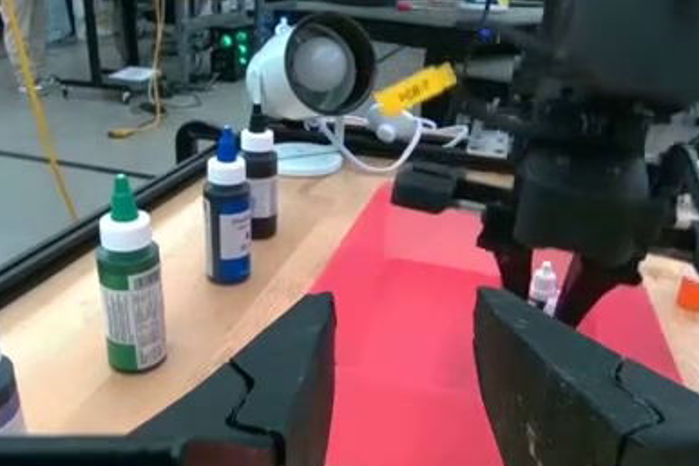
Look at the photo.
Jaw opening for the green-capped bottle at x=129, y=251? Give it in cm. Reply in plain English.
The green-capped bottle at x=129, y=251 has a width of 3.2 centimetres.
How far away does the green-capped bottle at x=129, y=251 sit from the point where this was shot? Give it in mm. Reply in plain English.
The green-capped bottle at x=129, y=251 sits 319 millimetres from the camera.
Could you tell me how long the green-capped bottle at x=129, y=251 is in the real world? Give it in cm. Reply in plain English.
Along its longest axis, the green-capped bottle at x=129, y=251 measures 11.6 centimetres.
